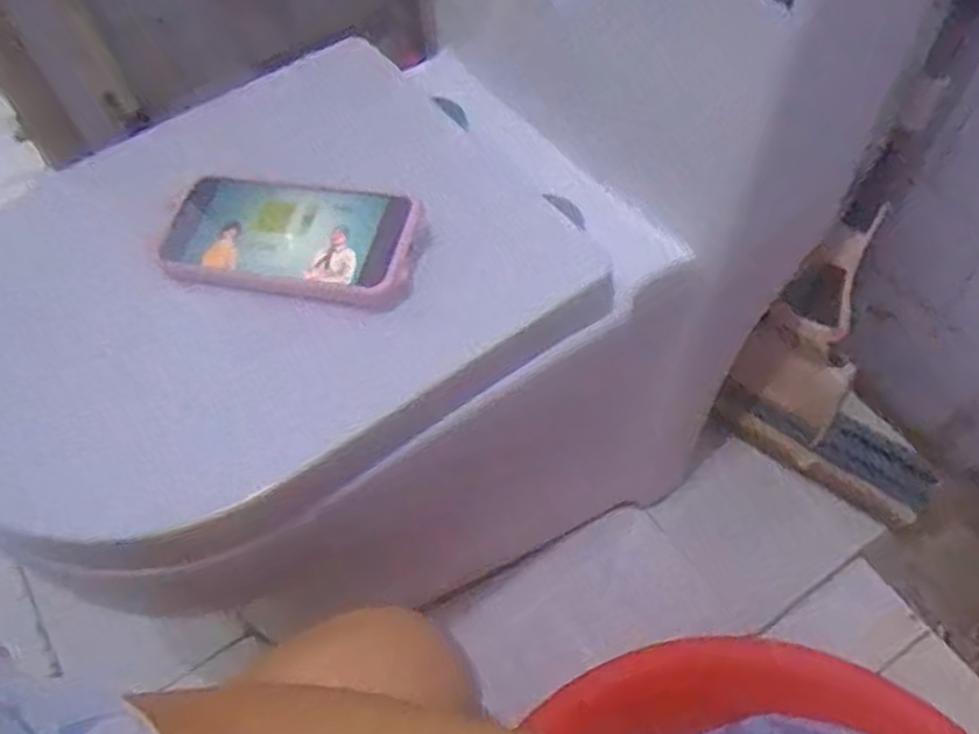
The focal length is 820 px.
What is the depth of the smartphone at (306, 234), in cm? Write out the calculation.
Opposite edges: (170, 220), (412, 257)
True size across the view ≈ 16.2 cm
Size in the image = √((412 - 170)² + (257 - 220)²) = 245 px
Distance = focal length × true size / size in the image = 820 × 16.2 / 245 = 54.2 cm
